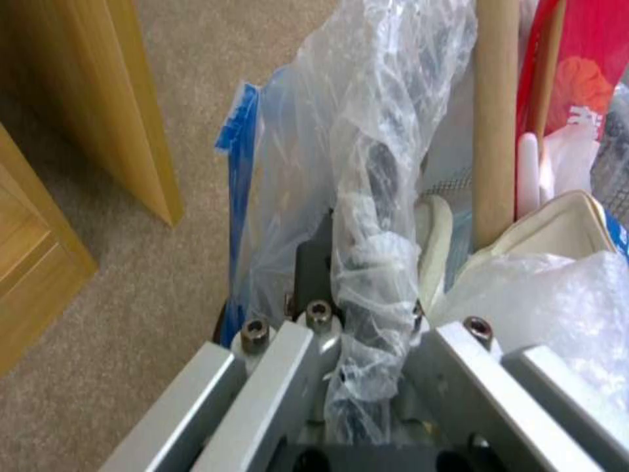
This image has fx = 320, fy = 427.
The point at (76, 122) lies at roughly 44.1 centimeters from the camera.
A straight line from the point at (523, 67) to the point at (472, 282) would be 6.9 centimeters long.
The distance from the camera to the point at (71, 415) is 35.6 centimeters.
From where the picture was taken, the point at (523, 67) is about 12.9 centimeters away.
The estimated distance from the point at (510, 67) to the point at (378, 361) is 9.6 centimeters.
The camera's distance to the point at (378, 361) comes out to 9.1 centimeters.
